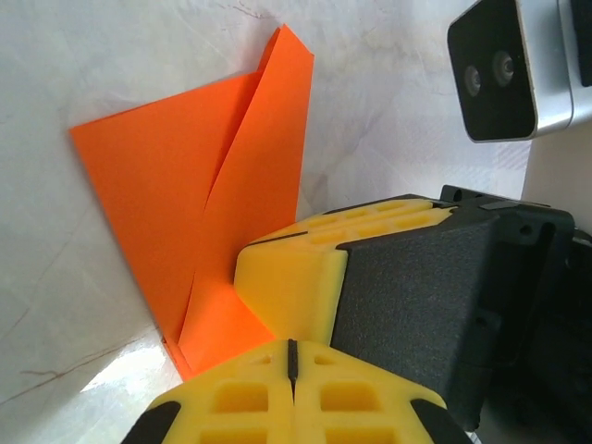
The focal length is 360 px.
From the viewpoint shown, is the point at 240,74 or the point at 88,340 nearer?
the point at 88,340

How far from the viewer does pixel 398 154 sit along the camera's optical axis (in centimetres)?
18.7

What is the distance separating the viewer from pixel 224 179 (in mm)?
106

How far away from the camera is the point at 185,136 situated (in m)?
0.095

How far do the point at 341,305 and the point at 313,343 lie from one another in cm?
1.1

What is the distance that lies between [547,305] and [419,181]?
125 mm

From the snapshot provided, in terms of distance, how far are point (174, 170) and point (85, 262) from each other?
0.030 meters

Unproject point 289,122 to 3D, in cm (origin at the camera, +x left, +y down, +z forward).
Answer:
(0.0, -3.4, 12.3)

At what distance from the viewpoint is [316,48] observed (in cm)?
12.8

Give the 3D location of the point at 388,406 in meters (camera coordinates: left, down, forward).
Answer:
(-0.016, 0.031, 0.060)

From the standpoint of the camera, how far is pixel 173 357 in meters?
0.103

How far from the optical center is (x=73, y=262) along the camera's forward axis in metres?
0.080

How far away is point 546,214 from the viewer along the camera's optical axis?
3.53 inches

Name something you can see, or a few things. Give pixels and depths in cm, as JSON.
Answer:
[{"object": "orange paper", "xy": [213, 213], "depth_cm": 10.5}]

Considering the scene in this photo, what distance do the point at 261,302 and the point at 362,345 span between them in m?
0.031

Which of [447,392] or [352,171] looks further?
[352,171]

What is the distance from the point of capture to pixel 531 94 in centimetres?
9.6

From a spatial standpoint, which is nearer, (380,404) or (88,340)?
(380,404)
